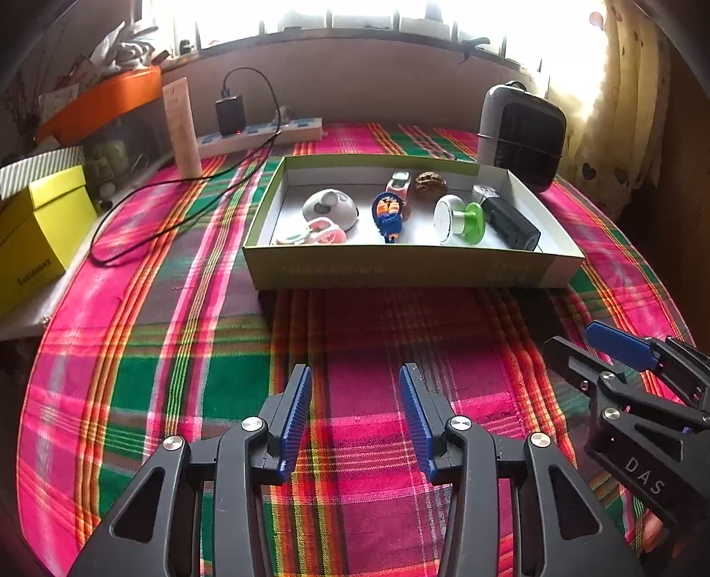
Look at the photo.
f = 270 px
Operator: Work out whether the walnut at 430,184 or the shallow open box at 399,269 is the more distant one.
(1) the shallow open box
(2) the walnut
Robot: 2
Operator: Is the pink tube at 182,129 nearer to the point the photo was taken from than point 162,400?
(1) Yes
(2) No
Robot: 2
Operator: Which has the larger distance to the camera, the grey mouse-like gadget at 330,207 or the small heater at 523,138?
(1) the grey mouse-like gadget
(2) the small heater
Robot: 2
Operator: Which of point 404,179 and the power strip at 259,136 is at the greater distance from the camera?
(1) the power strip at 259,136
(2) point 404,179
Robot: 1
Operator: Work out how far point 269,440 is from the camera's viewpoint.
(1) 2.4 centimetres
(2) 12.4 centimetres
(3) 4.2 centimetres
(4) 7.2 centimetres
Robot: 4
Operator: what depth is point 198,284 at
(1) 4.6 centimetres
(2) 33.3 centimetres
(3) 17.3 centimetres
(4) 9.0 centimetres
Robot: 3
Operator: In this picture, how far from the camera is point 429,382?
(1) 7.2 centimetres
(2) 24.1 centimetres
(3) 13.2 centimetres
Robot: 3
